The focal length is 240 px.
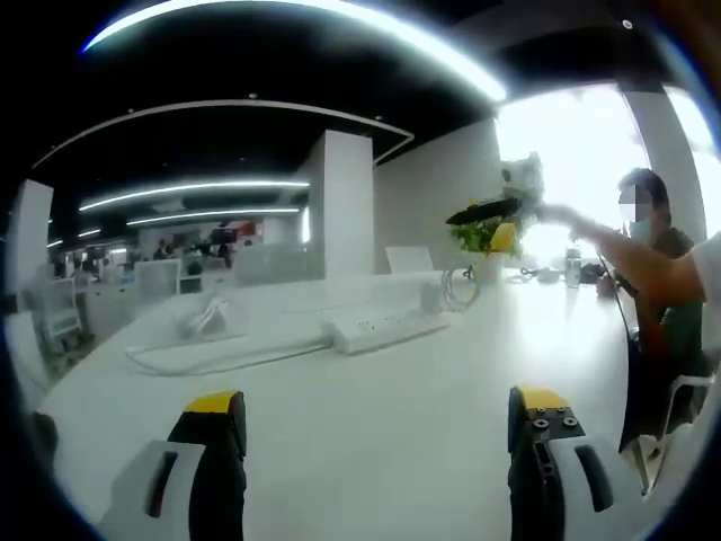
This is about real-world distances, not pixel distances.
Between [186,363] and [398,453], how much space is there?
280 millimetres

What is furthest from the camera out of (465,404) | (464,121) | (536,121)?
(464,121)

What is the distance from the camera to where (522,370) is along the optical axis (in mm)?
215

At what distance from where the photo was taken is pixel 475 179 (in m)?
2.254

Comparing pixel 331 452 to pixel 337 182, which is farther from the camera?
pixel 337 182

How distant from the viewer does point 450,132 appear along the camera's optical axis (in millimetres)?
2379

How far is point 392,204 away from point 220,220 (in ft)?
10.222

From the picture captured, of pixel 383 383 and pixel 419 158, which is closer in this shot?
pixel 383 383

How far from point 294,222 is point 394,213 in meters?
2.069

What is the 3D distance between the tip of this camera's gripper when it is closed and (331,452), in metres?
0.069

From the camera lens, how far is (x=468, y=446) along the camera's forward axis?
0.408 ft

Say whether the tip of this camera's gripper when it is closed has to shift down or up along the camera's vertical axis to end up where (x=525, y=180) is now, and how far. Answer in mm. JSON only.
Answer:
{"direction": "up", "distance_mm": 208}

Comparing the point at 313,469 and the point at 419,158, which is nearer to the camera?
the point at 313,469

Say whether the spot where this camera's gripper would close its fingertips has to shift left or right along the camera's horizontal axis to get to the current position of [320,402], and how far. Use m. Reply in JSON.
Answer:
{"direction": "left", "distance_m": 0.042}

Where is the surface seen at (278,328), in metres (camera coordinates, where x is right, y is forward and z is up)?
(-0.165, 0.401, -0.083)

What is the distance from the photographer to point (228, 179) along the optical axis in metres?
3.396

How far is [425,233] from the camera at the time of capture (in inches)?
117.85

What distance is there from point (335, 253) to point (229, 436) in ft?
9.102

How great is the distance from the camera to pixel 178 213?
3205 millimetres

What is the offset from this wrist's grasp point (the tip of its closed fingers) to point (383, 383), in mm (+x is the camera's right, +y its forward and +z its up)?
(15, 99, -51)

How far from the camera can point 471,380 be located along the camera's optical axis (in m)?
0.213

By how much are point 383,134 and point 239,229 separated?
9.882ft

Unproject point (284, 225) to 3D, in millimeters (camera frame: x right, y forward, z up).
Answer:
(-1662, 4296, 1085)

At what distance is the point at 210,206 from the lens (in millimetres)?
3511

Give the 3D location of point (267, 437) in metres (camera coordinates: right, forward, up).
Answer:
(-0.076, 0.136, -0.115)

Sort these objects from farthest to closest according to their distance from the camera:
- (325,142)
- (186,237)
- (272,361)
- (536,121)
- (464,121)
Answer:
(186,237) > (325,142) > (464,121) > (536,121) > (272,361)

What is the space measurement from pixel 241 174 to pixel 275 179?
644mm
